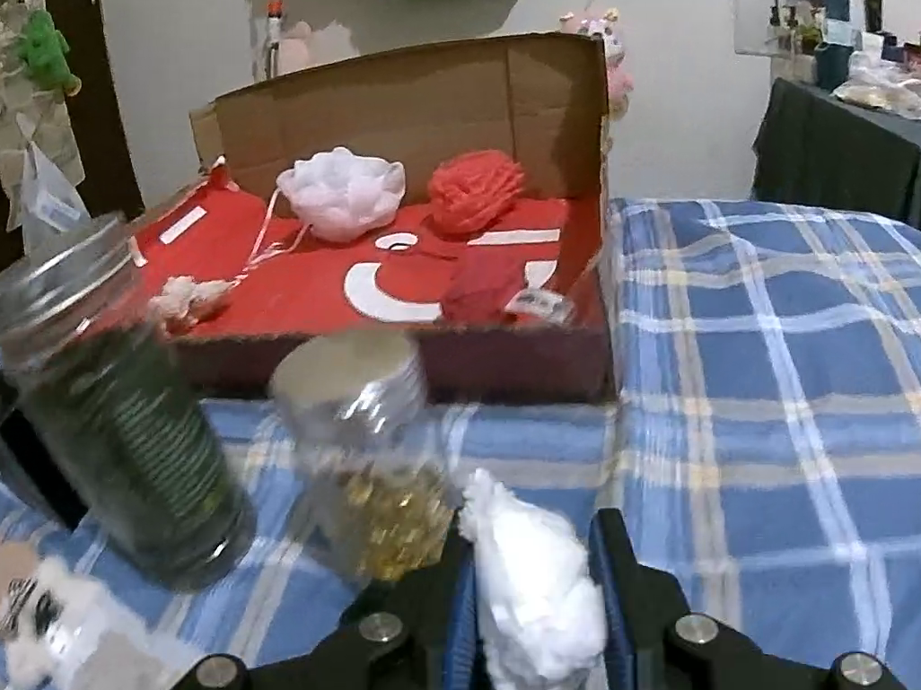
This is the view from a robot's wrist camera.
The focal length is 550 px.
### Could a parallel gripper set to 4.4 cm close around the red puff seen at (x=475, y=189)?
no

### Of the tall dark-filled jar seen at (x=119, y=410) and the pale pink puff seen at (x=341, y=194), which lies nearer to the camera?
tall dark-filled jar

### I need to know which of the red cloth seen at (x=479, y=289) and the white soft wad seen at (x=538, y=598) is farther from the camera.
red cloth

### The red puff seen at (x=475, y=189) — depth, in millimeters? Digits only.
368

